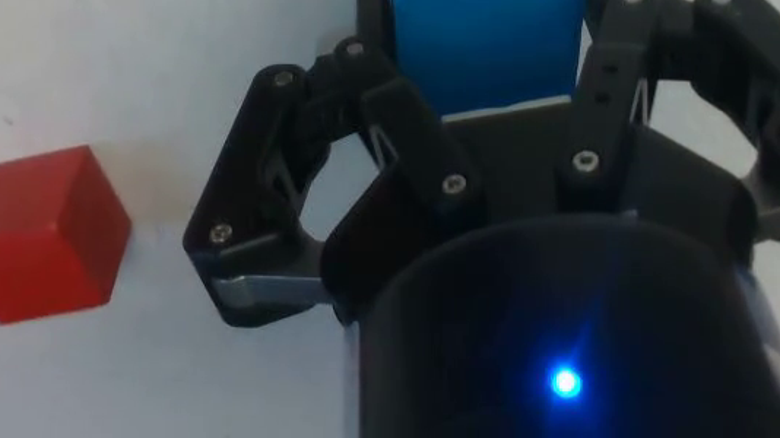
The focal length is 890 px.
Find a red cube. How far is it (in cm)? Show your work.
Position in the image: (40, 232)
Endpoints: (19, 159), (54, 314)
Size in the image = sqrt((54 - 19)^2 + (314 - 159)^2) = 159 px
Physical size: about 6.7 cm
Depth = focal length * physical size / size in the image = 890 * 6.7 / 159 = 37.5 cm
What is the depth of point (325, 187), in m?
0.40
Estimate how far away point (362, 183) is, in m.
0.40
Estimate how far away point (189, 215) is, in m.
0.41
